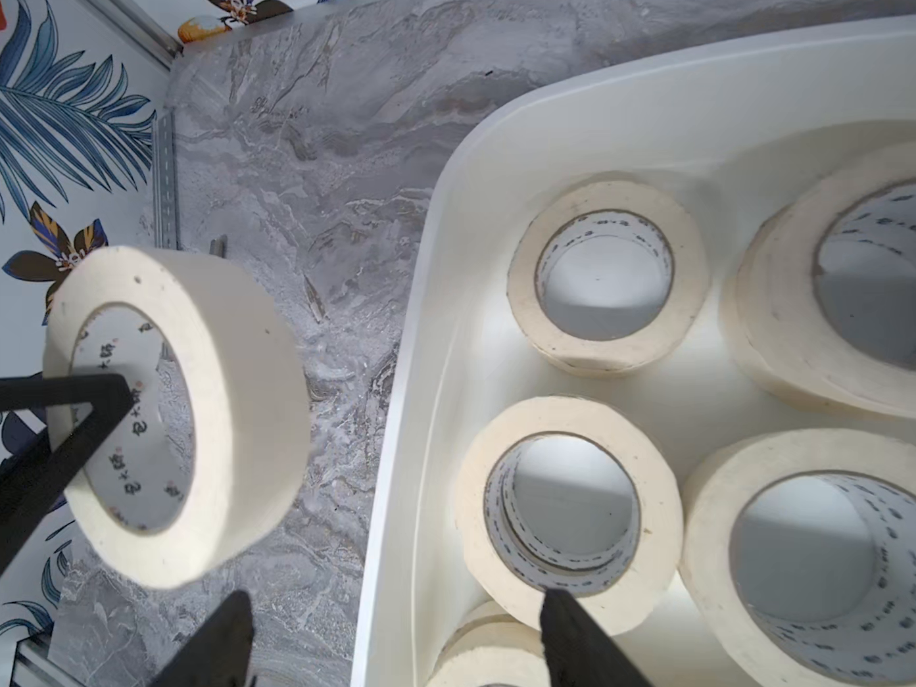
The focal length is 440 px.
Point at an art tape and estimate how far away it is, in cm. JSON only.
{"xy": [594, 310], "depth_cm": 31.7}
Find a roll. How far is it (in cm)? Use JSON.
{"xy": [152, 294], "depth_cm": 15.5}
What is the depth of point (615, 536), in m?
0.289
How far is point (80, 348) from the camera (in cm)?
18.8
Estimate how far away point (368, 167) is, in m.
0.418
